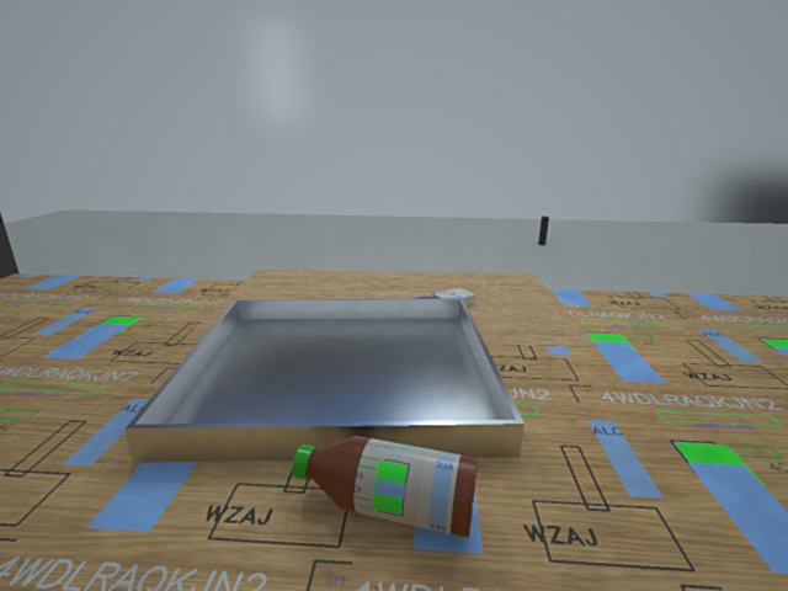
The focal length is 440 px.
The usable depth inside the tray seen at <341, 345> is 3.6 centimetres.
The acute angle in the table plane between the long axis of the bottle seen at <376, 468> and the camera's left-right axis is 15°.
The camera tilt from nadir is 69°.
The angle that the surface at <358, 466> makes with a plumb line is 55°.
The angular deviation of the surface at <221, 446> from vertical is 0°.
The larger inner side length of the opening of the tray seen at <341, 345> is 39.4 centimetres.
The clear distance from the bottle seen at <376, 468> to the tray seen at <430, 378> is 2.2 centimetres.
